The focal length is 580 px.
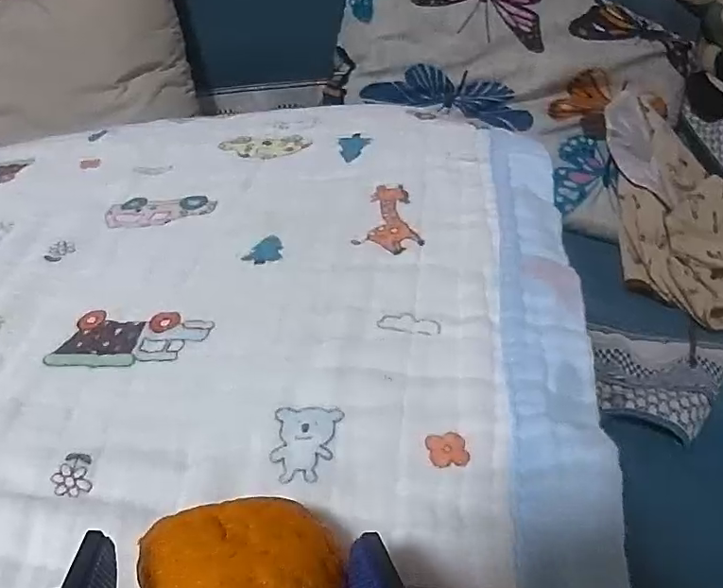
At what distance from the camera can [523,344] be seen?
191 millimetres

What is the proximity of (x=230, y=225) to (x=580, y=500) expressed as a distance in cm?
17.5

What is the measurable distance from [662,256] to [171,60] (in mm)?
814

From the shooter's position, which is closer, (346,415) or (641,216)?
(346,415)

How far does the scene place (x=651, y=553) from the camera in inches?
16.90

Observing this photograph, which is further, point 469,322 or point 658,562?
point 658,562

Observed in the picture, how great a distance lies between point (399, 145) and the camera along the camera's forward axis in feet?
1.002

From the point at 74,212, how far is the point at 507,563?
24.6 centimetres

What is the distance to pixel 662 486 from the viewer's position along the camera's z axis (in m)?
0.481

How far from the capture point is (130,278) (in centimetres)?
21.8

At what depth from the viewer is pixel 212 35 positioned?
3.126ft

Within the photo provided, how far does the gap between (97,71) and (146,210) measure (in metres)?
0.755

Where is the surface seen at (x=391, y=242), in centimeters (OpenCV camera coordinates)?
(1.2, -2.1, 23.5)

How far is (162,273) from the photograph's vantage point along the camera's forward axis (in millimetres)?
220

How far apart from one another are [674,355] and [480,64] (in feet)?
1.672

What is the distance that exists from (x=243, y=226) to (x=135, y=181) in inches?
3.25

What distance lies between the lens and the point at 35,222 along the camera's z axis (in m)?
0.258

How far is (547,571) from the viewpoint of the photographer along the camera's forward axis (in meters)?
0.129

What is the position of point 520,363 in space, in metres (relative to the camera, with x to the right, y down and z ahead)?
(0.052, 0.021, 0.183)

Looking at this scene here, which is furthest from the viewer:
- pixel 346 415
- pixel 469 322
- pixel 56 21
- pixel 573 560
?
pixel 56 21

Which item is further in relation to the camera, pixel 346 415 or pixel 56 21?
pixel 56 21

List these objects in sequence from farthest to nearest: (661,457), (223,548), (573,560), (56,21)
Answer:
1. (56,21)
2. (661,457)
3. (573,560)
4. (223,548)

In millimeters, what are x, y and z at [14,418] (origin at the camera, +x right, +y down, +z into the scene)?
(-111, 38, 161)
